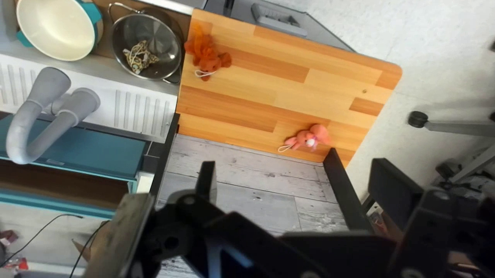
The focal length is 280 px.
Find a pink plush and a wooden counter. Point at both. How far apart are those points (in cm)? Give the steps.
Pink plush: at (309, 137), depth ~ 55.6 cm
Wooden counter: at (271, 88), depth ~ 52.2 cm
Difference in the image plane ~ 11.8 cm
Depth difference = 55.6 - 52.2 = 3.4 cm
Distance = sqrt(difference in the image plane**2 + depth difference**2) = sqrt(11.8**2 + 3.4**2) = 12.3 cm
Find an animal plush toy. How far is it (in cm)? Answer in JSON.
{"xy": [209, 58], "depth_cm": 44.9}
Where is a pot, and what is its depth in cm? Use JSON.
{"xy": [58, 28], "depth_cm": 53.4}
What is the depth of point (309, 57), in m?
0.490
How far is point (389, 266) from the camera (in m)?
0.073
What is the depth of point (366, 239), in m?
0.094
